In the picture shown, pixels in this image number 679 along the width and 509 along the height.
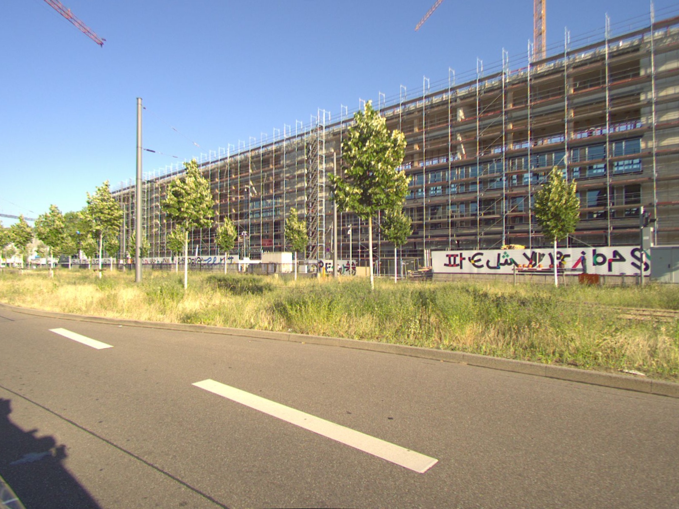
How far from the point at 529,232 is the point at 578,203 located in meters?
20.1

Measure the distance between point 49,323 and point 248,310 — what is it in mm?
4774

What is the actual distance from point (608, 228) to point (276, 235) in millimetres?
42875

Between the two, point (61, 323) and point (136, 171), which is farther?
point (136, 171)

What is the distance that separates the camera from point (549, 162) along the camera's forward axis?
41443 millimetres

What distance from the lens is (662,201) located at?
36.2 m

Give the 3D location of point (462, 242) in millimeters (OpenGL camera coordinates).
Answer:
(13330, 1260, -46975)

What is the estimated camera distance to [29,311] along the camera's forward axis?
11160mm

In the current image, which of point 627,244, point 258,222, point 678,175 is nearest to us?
point 678,175

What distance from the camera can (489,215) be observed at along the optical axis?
46.8 meters

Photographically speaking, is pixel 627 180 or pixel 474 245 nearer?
pixel 627 180

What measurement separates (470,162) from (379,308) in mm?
40376

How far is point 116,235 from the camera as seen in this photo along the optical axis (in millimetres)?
23981

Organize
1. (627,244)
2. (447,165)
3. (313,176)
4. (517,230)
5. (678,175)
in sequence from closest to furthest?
(678,175) → (627,244) → (517,230) → (447,165) → (313,176)

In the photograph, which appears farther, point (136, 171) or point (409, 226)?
point (409, 226)

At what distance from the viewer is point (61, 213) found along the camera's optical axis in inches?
1228

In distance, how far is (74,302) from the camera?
12912 mm

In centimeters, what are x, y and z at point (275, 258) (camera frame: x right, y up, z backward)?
(-896, -58, -5845)

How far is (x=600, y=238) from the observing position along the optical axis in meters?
38.8

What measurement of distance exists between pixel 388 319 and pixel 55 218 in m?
31.9

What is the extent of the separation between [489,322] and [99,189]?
2374cm

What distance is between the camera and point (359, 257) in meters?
66.8

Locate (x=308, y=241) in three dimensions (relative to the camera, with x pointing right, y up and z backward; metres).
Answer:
(-2.64, 1.04, -35.34)
